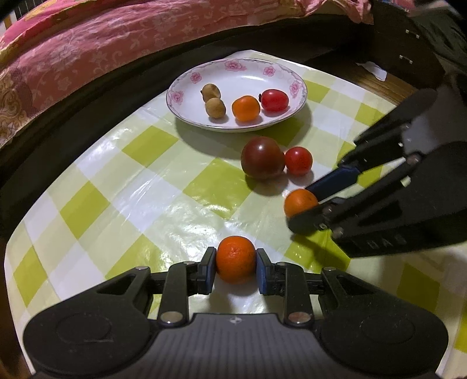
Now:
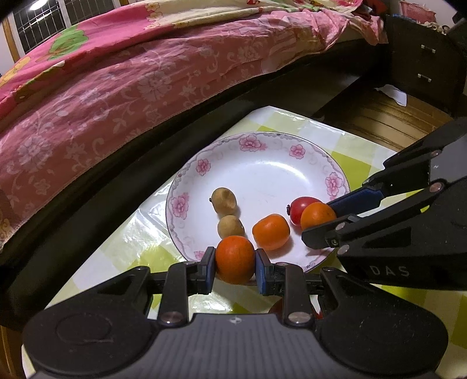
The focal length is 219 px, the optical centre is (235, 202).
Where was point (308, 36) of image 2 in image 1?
[290, 3]
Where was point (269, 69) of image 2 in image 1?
[253, 23]
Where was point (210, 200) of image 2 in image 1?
[201, 91]
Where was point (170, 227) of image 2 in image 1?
[169, 104]
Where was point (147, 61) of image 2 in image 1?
[161, 4]
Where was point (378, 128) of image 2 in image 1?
hidden
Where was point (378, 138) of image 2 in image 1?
hidden
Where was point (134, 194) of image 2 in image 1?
[137, 98]
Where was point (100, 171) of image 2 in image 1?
[113, 76]
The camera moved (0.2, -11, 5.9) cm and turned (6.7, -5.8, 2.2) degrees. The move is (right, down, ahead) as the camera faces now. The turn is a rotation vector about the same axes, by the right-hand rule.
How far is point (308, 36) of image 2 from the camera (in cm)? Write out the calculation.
Same point in image 1: (290, 3)
Lens distortion: too large to triangulate
Depth by eye ≈ 34.9 cm
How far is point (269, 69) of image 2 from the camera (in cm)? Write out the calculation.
Same point in image 1: (253, 23)
Lens distortion: too large to triangulate
Depth by eye ≈ 32.1 cm
